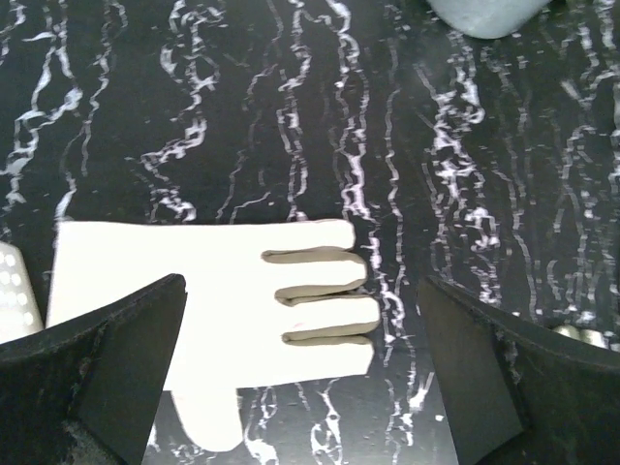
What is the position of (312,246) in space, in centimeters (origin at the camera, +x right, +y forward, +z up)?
(0.9, 33.0, -0.9)

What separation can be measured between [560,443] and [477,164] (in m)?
0.366

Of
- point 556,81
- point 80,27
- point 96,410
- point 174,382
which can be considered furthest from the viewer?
point 556,81

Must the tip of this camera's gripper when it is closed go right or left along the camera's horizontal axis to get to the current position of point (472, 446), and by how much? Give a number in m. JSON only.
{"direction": "right", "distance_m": 0.047}

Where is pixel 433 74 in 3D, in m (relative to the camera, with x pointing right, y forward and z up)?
(0.139, 0.401, 0.172)

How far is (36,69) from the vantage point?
0.323 meters

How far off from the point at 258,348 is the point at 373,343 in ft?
0.343

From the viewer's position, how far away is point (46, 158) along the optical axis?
1.022 ft

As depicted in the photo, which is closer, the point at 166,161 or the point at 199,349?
the point at 199,349

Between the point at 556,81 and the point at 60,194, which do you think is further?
the point at 556,81

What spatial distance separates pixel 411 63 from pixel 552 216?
0.220m

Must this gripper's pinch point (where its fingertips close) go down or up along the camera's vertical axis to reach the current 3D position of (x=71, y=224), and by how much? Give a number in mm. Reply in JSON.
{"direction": "up", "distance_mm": 28}

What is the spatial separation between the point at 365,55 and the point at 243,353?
12.30 inches

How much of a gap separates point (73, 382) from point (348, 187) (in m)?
0.304

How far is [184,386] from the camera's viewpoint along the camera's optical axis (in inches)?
11.15

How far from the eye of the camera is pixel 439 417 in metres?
0.335

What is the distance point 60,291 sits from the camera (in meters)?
0.279

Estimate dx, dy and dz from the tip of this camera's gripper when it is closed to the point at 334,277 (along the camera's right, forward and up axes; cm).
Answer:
(2.8, 17.2, -1.6)

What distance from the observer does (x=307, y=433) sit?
31.2 centimetres

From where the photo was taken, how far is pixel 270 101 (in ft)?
1.179

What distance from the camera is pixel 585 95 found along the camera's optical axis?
436 mm

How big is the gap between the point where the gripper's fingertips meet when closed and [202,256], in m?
0.181

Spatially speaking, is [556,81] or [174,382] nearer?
[174,382]

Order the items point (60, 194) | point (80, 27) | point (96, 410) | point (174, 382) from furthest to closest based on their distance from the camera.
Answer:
point (80, 27) > point (60, 194) > point (174, 382) > point (96, 410)

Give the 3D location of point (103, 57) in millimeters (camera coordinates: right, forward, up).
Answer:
(-178, 336, 160)

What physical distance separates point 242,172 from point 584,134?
38.7 centimetres

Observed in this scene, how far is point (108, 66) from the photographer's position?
13.21 inches
